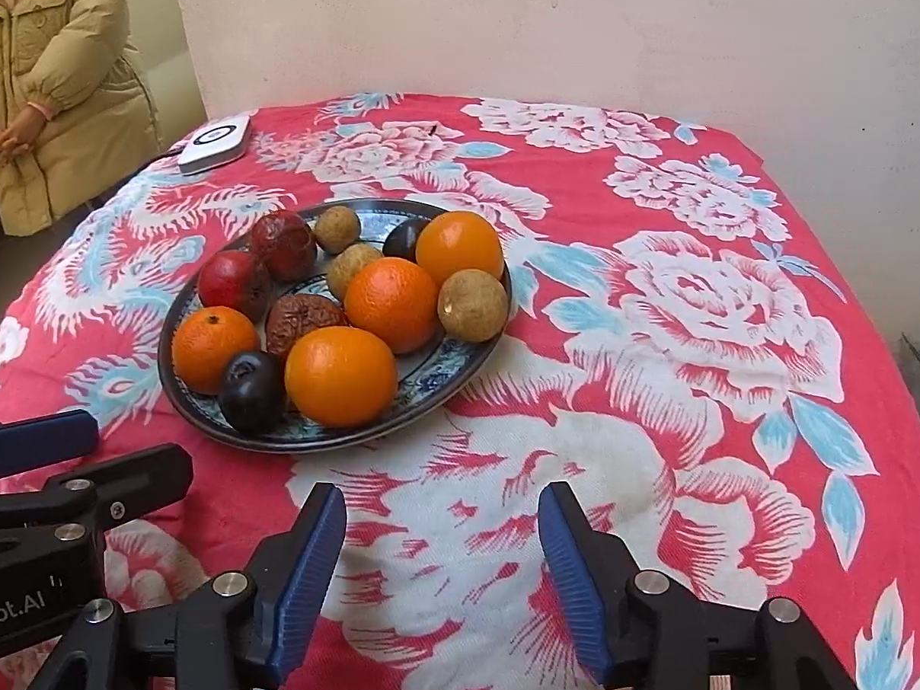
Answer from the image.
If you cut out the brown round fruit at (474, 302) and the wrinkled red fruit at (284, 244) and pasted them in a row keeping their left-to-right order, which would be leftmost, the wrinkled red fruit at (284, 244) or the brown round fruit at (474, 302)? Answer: the wrinkled red fruit
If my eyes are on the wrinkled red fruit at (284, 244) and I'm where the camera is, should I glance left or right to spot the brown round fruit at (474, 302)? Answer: right
